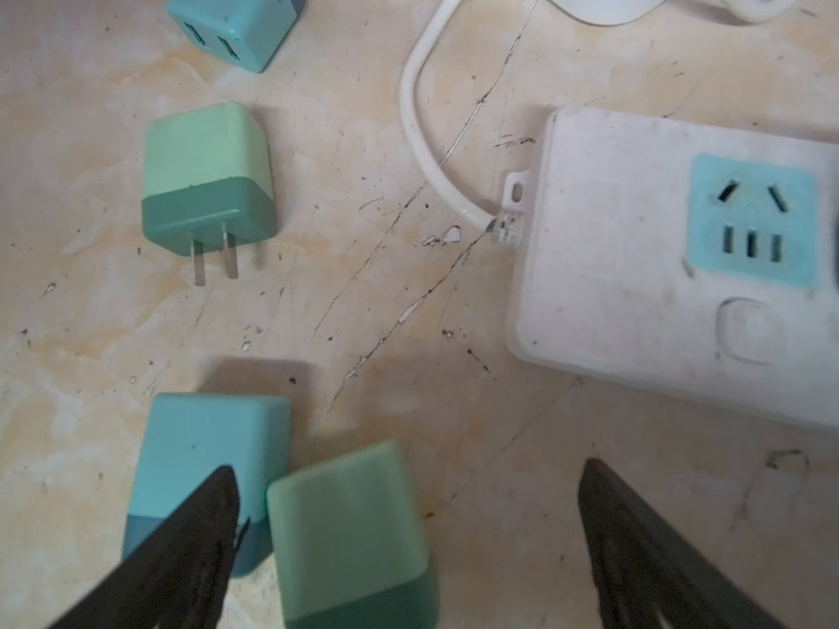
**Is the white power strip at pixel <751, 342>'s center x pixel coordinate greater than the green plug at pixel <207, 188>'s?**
Yes

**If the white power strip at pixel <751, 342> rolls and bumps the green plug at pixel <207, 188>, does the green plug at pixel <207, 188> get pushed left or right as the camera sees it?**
Left

